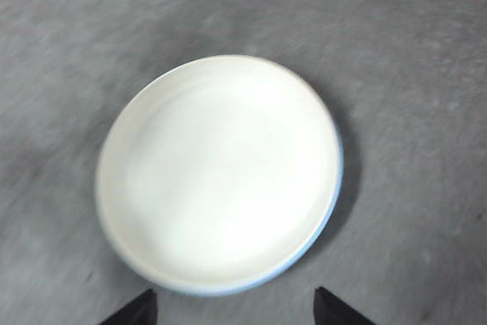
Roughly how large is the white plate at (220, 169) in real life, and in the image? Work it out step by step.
True span ~ 20.1 cm
Opposite edges: (130, 264), (308, 85)
Span in the image = sqrt((308 - 130)**2 + (264 - 85)**2) = 252 px
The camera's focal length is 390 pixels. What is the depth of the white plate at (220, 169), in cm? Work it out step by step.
Depth = focal length * true span / span in the image = 390 * 20.1 / 252 = 31.1 cm
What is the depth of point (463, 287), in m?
0.256
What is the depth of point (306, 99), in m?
0.308
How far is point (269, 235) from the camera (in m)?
0.306
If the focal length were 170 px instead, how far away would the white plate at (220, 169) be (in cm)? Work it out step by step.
Depth = focal length * true span / span in the image = 170 * 20.1 / 252 = 13.6 cm
